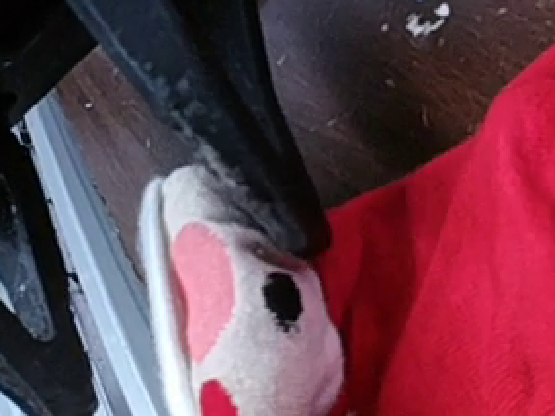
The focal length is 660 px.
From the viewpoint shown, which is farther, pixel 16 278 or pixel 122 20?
pixel 16 278

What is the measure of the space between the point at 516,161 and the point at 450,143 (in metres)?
0.03

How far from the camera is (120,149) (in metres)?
0.22

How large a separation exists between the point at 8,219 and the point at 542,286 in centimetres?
10.7

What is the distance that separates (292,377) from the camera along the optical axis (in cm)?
8.4

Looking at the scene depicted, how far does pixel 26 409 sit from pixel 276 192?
2.34 inches

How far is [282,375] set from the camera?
84 mm

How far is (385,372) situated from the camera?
3.88 inches

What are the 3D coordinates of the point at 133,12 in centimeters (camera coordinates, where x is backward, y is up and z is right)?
(-8.5, 2.6, -1.9)

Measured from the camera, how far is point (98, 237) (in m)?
0.21

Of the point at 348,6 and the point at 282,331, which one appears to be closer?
the point at 282,331

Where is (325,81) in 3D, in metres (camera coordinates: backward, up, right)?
(-0.145, 0.028, 0.011)

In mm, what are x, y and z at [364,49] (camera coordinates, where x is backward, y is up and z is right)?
(-138, 33, 19)

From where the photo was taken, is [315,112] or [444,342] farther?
[315,112]

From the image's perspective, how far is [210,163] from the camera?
0.09 metres

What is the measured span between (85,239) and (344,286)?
13.4cm

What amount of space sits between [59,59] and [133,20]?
0.07 m

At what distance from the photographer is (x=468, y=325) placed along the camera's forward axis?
89mm

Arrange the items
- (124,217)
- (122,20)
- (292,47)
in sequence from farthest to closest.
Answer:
(124,217), (292,47), (122,20)

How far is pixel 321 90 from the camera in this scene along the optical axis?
14.6 centimetres

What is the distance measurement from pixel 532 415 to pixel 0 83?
0.13 metres

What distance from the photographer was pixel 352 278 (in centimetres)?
10.9

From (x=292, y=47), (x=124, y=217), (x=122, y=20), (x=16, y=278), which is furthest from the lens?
(x=124, y=217)
